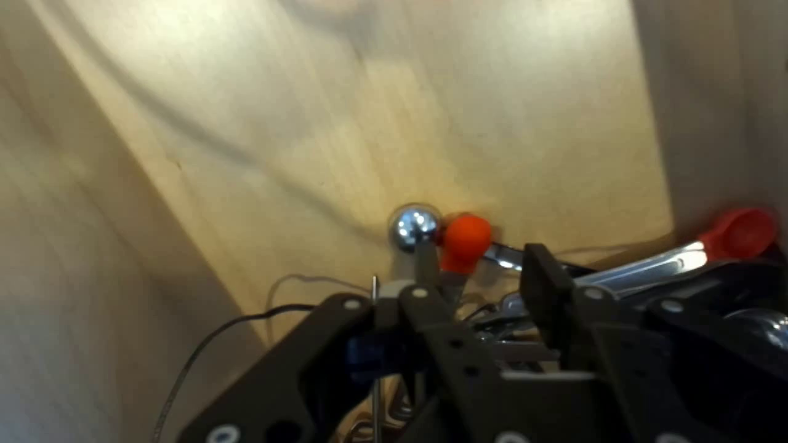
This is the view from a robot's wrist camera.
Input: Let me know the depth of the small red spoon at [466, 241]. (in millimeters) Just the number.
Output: 177
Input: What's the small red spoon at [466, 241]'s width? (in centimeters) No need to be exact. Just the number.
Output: 2
